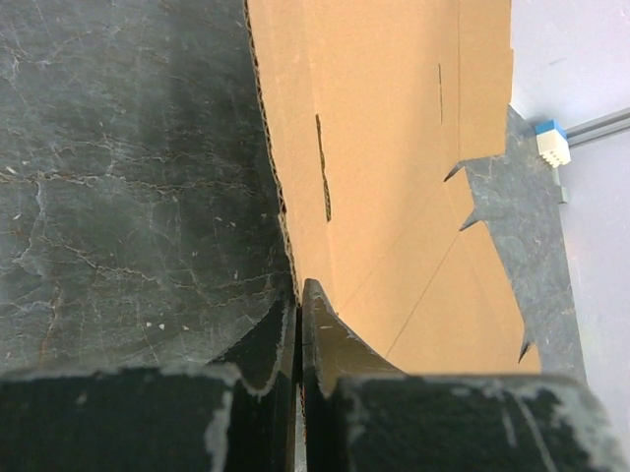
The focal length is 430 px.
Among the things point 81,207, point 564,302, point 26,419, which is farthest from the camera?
point 564,302

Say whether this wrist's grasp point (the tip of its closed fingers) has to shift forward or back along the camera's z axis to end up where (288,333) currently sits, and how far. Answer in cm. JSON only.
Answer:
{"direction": "back", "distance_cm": 5.0}

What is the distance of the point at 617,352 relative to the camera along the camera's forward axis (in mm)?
688

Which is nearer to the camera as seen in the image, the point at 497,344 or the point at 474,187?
the point at 497,344

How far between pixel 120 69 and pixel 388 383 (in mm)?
257

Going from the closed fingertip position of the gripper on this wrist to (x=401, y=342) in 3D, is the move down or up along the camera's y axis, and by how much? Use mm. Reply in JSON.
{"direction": "down", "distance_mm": 65}

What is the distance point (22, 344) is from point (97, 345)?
0.102ft

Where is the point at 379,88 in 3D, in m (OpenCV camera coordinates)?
(0.042, -0.095, 0.277)

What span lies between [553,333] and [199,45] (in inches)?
23.61

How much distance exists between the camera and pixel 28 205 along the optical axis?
0.191 m

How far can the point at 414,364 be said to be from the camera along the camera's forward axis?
0.350m

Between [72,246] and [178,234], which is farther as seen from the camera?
[178,234]

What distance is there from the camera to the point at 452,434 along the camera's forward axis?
0.101ft

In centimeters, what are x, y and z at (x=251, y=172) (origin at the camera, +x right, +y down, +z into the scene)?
(-4.3, -4.3, 28.8)

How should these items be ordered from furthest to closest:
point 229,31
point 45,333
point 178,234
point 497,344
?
1. point 497,344
2. point 229,31
3. point 178,234
4. point 45,333

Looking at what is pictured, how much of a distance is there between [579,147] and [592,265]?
0.227 meters

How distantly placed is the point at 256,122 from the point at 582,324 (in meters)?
0.701

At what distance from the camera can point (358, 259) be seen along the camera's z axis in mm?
286

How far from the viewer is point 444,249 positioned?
1.360ft

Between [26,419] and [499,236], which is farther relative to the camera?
[499,236]

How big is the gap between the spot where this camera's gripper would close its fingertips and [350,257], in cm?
13.1

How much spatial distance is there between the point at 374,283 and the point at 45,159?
21.4 centimetres

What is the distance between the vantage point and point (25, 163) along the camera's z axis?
194mm

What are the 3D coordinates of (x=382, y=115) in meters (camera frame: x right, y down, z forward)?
(0.045, -0.081, 0.285)

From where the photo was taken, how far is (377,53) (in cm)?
26.8

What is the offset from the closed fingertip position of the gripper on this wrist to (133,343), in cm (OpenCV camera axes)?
(-8.6, 3.5, 6.1)

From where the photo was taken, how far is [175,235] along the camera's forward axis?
0.239 m
